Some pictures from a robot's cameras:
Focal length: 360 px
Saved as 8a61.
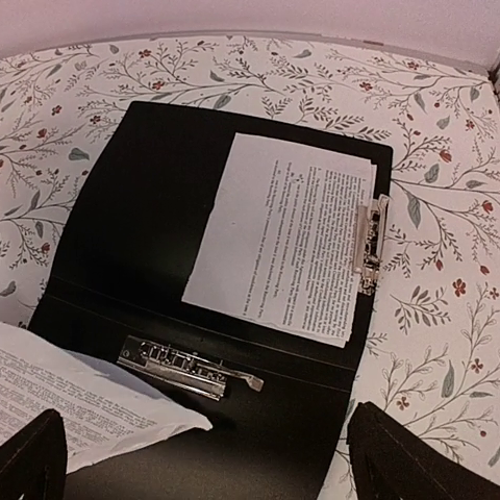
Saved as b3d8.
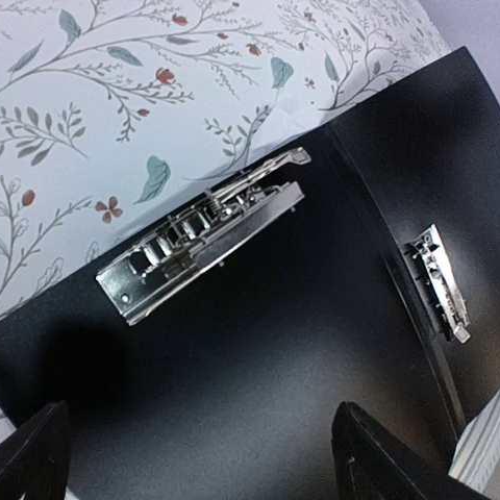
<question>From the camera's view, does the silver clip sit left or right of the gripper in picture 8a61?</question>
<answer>Left.</answer>
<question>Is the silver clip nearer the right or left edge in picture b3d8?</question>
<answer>Right.</answer>
